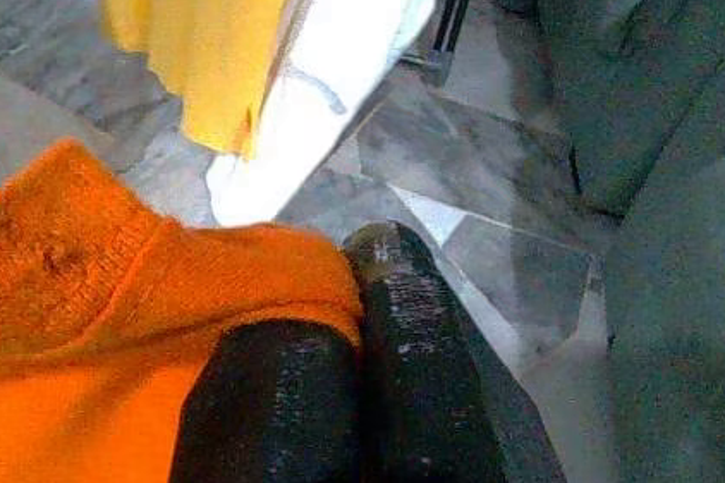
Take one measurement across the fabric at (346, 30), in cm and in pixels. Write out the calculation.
Actual span ≈ 14.7 cm
Endpoints: (289, 7), (401, 52)
Span in the image = √((401 − 289)² + (52 − 7)²) = 121 px
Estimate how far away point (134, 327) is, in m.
0.075
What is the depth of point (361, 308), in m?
0.075
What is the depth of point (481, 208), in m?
1.172
